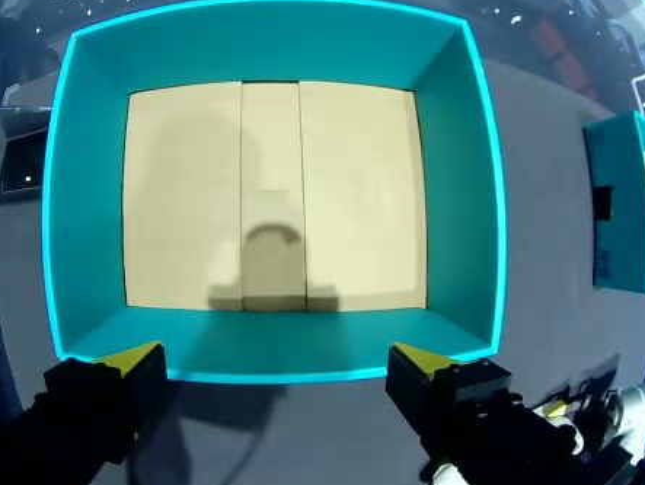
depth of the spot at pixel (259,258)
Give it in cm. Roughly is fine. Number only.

33

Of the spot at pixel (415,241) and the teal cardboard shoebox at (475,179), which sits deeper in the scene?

spot at pixel (415,241)

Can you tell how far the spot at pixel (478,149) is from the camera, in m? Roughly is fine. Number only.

0.24

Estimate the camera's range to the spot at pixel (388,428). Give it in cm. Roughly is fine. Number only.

36

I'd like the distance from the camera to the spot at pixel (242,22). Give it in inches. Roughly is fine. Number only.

8

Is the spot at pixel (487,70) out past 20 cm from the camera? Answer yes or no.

yes

